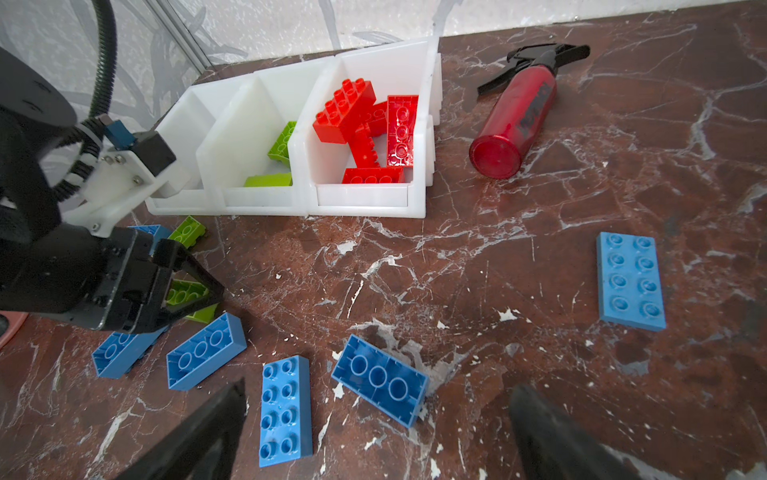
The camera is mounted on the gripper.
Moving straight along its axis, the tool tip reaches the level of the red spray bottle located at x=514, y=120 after 19.5 cm.
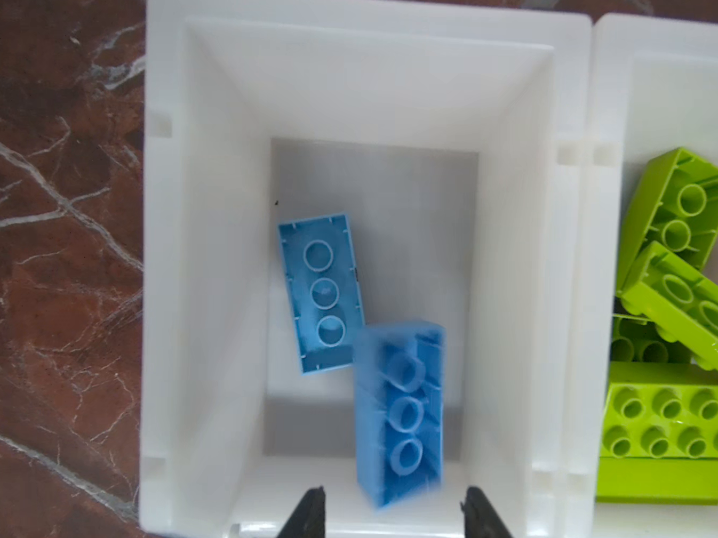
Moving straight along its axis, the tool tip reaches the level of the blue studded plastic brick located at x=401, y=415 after 4.2 cm.
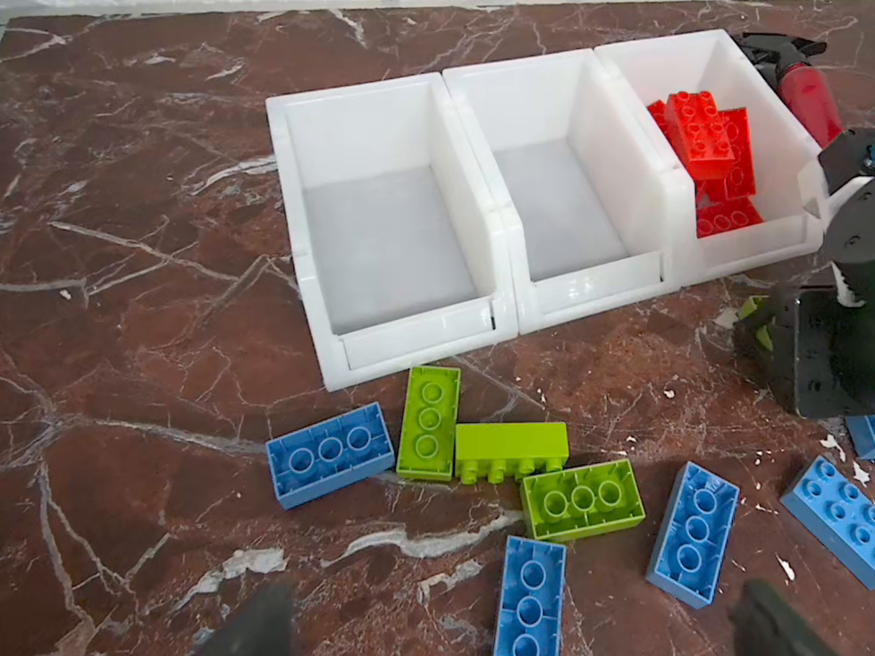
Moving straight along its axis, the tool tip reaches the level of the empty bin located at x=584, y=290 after 28.2 cm.
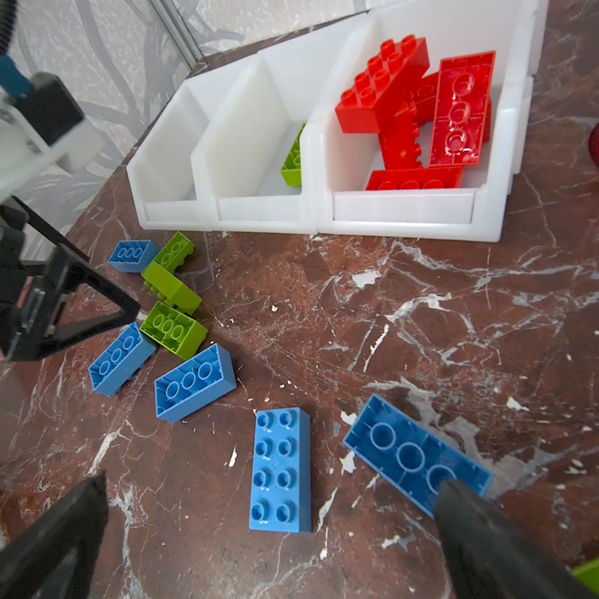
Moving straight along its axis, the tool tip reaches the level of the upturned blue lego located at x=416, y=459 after 5.8 cm.
